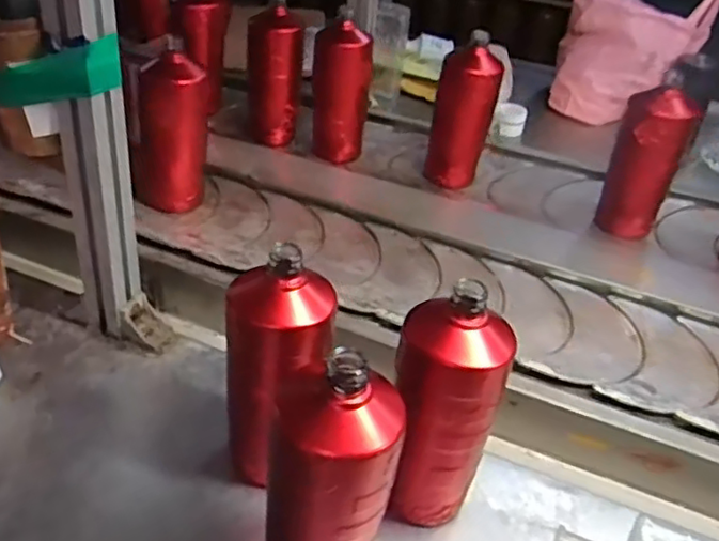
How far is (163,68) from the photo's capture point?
812 mm

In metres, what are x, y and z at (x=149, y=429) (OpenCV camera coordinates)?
(-0.188, 0.142, 0.625)

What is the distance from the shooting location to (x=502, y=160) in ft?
3.541

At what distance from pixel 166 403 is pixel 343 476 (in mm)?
284

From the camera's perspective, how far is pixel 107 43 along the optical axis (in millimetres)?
563

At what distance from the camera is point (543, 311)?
814 mm

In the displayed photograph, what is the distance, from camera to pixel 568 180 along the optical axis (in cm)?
102.8

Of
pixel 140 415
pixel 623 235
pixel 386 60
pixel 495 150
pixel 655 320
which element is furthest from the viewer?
pixel 386 60

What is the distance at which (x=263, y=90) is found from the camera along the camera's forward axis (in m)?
1.028

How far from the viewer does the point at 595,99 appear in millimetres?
1265

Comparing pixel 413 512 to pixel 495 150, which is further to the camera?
pixel 495 150

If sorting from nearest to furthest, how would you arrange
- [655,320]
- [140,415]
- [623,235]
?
1. [140,415]
2. [655,320]
3. [623,235]

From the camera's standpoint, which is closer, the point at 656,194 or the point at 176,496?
the point at 176,496

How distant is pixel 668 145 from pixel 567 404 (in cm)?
37.7

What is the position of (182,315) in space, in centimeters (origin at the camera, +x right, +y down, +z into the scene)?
(-20.8, 5.3, 81.8)

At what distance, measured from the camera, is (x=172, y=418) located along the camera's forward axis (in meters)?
0.638

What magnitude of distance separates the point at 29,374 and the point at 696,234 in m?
0.885

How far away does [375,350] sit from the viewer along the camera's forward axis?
2.352 feet

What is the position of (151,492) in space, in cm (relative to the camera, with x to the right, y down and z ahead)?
(-17.1, 18.2, 57.5)

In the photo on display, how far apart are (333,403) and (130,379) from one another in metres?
0.326

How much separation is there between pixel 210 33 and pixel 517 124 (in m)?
0.529

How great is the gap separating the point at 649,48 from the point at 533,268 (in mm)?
565

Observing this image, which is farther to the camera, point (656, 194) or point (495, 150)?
point (495, 150)
